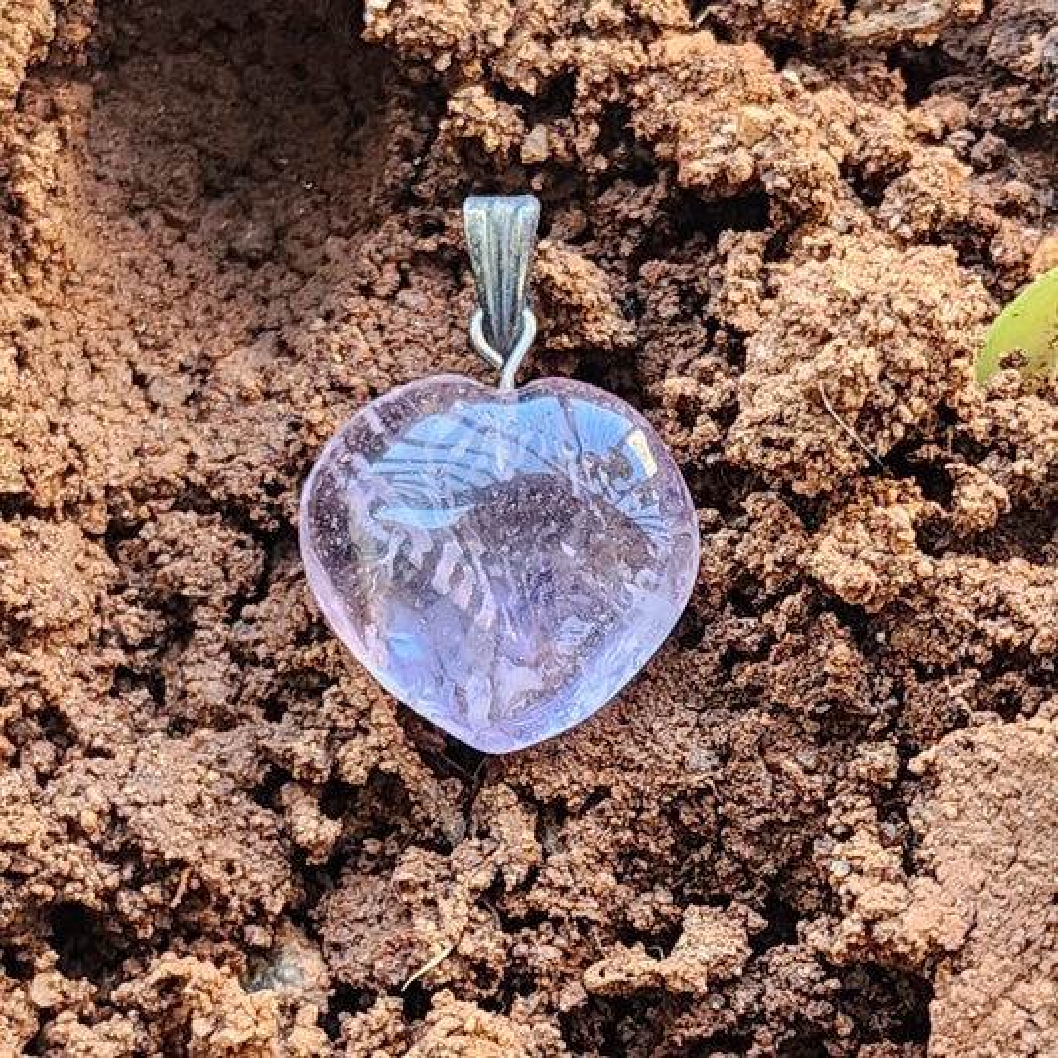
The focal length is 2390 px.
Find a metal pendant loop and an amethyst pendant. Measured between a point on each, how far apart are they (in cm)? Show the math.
Metal pendant loop: pixel (503, 276), depth ≈ 12.2 cm
Amethyst pendant: pixel (499, 548), depth ≈ 12.0 cm
Offset in the image plane ≈ 1.4 cm
Depth offset = 12.2 − 12.0 = 0.2 cm
Straight-line distance = √(offset in the image plane² + depth offset²) = √(1.4² + 0.2²) = 1.4 cm
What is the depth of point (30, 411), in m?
0.124
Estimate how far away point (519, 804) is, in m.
0.118
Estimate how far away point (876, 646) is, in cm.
11.7
